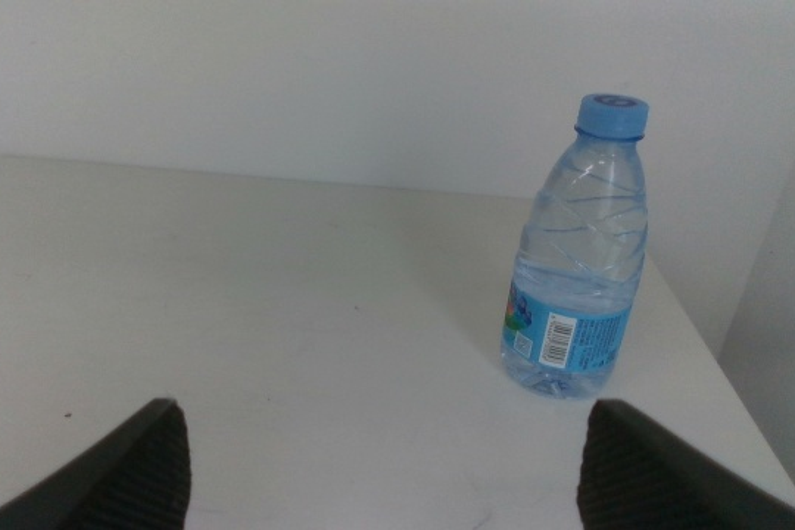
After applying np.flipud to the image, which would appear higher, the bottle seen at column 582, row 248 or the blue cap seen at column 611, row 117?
the bottle
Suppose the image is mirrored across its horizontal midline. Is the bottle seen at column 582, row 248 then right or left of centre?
right
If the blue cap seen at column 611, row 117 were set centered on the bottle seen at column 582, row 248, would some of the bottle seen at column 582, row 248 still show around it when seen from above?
yes
